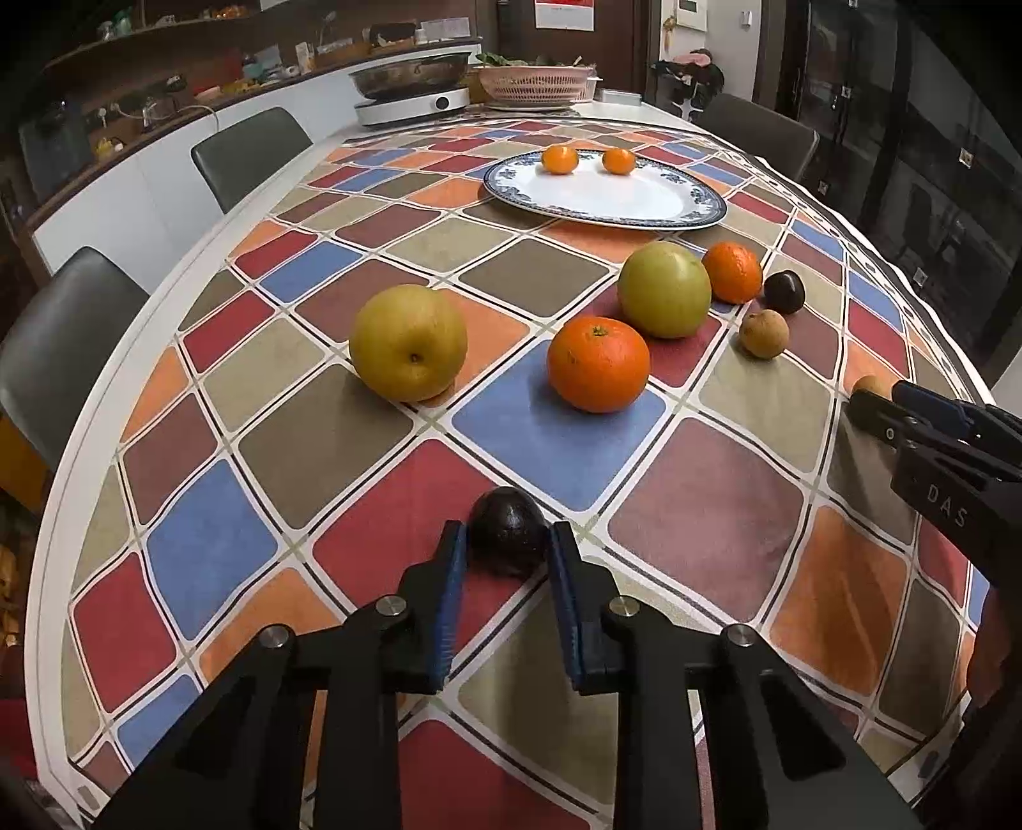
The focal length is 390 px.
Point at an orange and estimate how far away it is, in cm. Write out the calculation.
Position in the image: (598, 358)
Edge pixels: (547, 354), (647, 374)
Size in the image = √((647 − 547)² + (374 − 354)²) = 102 px
Real size ≈ 3.9 cm
Depth = focal length × real size / size in the image = 390 × 3.9 / 102 = 14.9 cm
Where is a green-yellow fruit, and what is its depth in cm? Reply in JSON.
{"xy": [665, 295], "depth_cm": 15.9}
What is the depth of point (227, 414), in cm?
17.0
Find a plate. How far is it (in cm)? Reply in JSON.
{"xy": [658, 197], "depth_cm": 28.9}
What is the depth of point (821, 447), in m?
0.14
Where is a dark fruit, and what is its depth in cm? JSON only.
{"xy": [782, 289], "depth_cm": 18.6}
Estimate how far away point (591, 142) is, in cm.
41.7
